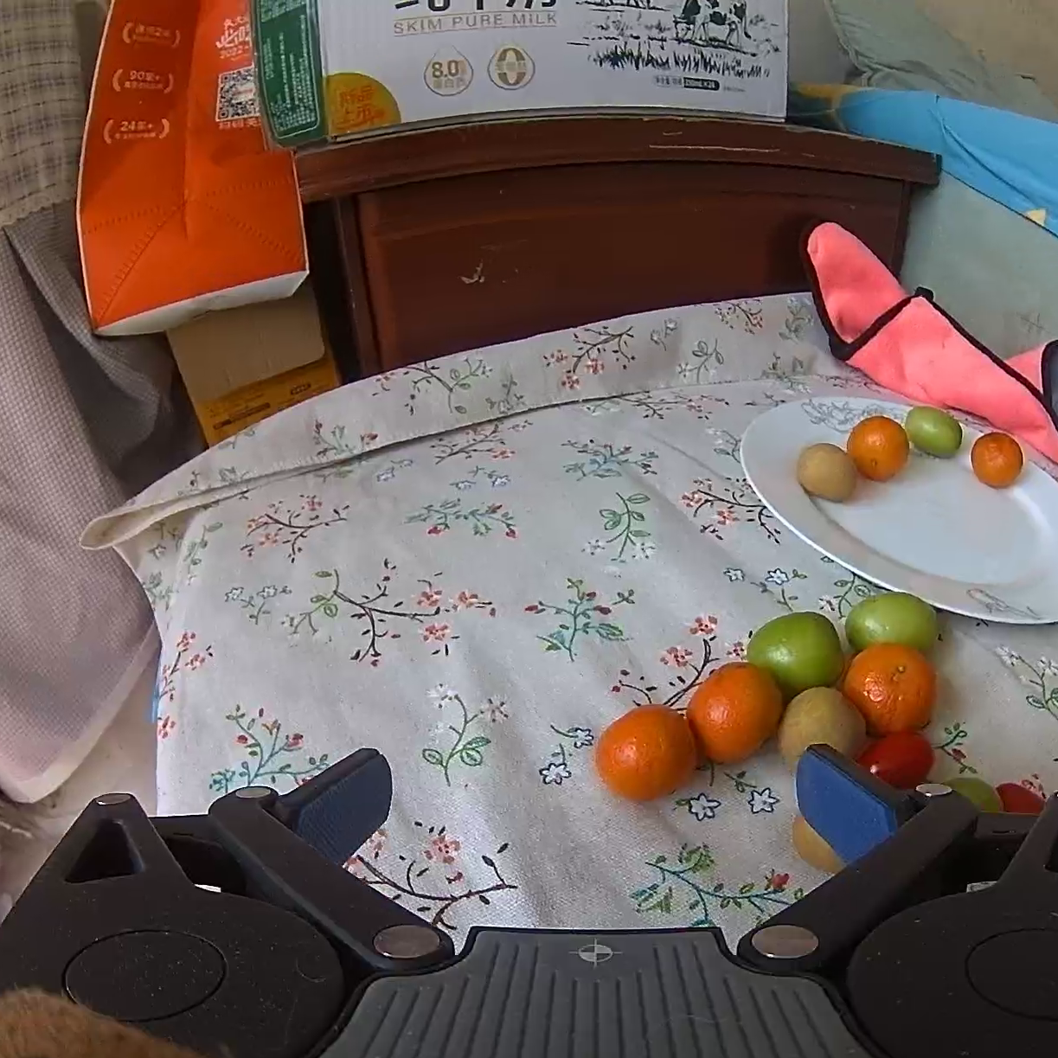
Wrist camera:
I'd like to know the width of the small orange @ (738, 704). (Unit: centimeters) around 3.0 cm
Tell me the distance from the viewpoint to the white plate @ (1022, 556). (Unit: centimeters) around 26.9 cm
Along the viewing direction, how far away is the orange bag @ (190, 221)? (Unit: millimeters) around 320 mm
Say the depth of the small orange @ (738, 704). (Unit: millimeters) around 183 mm
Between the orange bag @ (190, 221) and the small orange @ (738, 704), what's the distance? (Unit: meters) around 0.451 m
